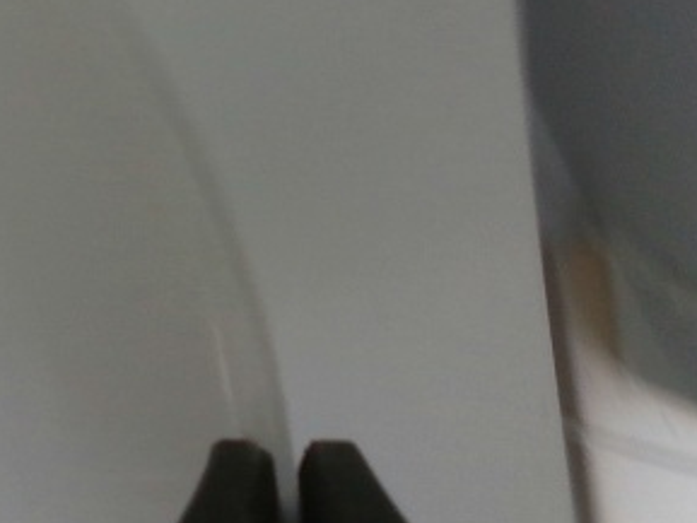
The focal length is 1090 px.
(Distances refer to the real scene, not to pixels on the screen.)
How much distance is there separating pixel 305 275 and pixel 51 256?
0.115 m

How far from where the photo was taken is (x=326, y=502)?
0.101m

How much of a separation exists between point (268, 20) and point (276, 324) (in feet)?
0.236

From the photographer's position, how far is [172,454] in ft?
0.496

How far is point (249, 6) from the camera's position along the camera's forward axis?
0.836ft

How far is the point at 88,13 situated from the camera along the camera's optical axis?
0.815ft

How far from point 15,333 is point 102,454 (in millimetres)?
21

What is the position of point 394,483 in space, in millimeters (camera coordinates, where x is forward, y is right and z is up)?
(262, 11, -52)

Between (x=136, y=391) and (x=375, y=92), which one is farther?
(x=375, y=92)

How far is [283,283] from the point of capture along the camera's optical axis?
25.8 cm

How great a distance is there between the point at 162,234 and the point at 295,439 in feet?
0.190

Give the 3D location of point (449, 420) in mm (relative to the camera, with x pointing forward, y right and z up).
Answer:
(263, 24, -37)

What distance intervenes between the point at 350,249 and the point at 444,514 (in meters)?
0.066

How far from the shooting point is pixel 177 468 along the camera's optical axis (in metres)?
0.151

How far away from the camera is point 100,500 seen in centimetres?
14.9

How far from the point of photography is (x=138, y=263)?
15.0cm

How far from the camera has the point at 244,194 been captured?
0.257 m

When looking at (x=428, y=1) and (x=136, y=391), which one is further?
(x=428, y=1)

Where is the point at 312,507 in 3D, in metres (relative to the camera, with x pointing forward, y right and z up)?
(0.101, -0.003, -0.022)

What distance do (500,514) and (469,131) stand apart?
9.0 centimetres
